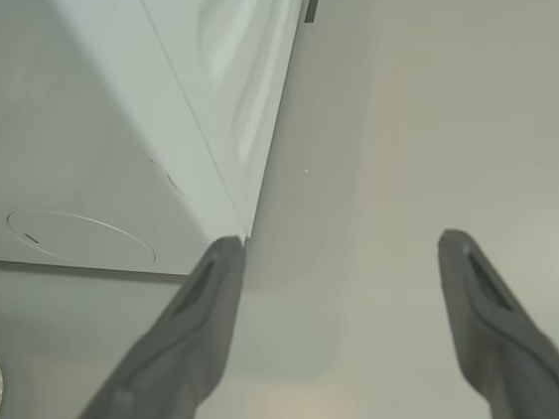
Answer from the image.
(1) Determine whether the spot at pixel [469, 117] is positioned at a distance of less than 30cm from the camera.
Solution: No.
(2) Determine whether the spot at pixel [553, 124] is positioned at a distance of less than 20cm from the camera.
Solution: No.
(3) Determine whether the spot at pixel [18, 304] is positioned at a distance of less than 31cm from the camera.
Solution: No.
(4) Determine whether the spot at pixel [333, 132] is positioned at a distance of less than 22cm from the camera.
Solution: No.
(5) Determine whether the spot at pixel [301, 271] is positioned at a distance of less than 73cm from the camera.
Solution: Yes.
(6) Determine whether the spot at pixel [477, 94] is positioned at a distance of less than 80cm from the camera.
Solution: Yes.
